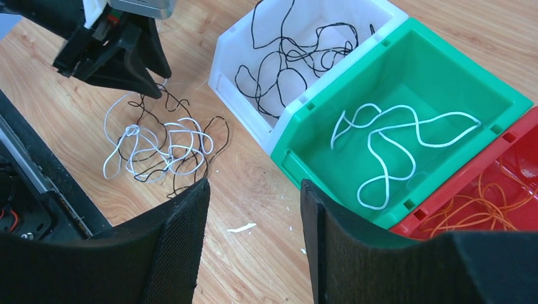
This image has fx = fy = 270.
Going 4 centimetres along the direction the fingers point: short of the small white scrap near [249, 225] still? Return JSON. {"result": true}
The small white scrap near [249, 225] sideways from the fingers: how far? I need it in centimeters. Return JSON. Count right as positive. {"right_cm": -1.3}
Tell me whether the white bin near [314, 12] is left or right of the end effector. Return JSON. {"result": "right"}
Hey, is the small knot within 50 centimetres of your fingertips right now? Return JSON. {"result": true}
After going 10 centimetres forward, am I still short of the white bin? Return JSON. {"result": true}
